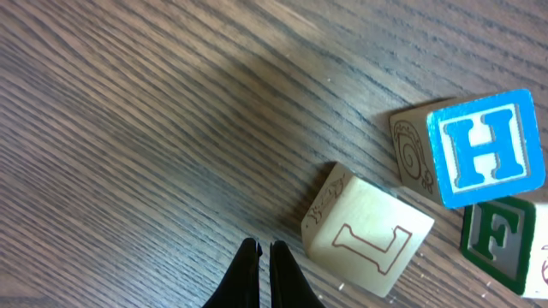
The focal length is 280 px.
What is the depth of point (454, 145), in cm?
8.1
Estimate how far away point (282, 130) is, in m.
0.114
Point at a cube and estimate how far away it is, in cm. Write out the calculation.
Position in the image: (364, 230)
Endpoints: (336, 274), (385, 192)
Apparent size = √((385 − 336)² + (274 − 192)²) = 96 px
Physical size ≈ 3.0 cm
Distance from the camera = focal length × physical size ÷ apparent size = 280 × 3.0 ÷ 96 = 8.8 cm
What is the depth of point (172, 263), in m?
0.122
